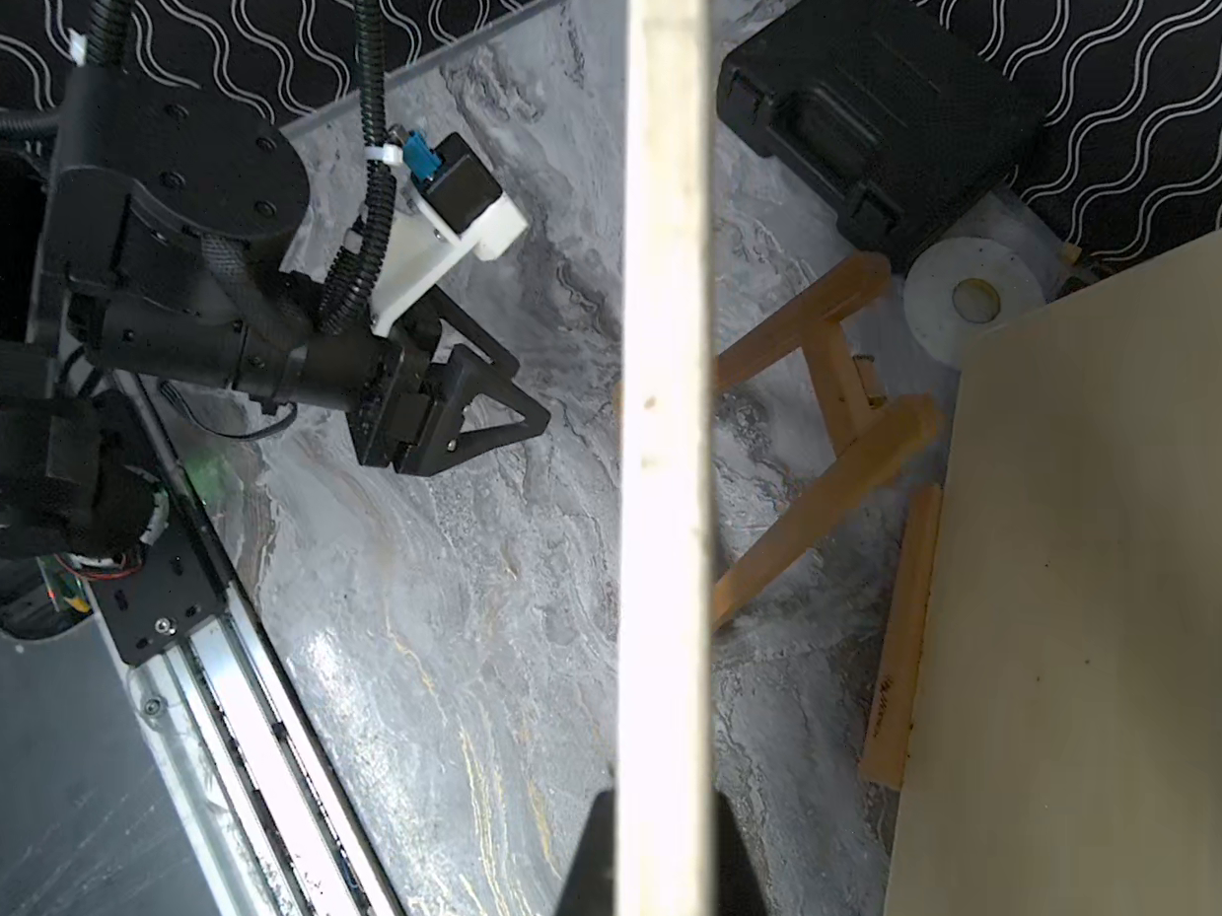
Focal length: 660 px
the small black box located at (857, 93) breadth (metres) ... 0.232
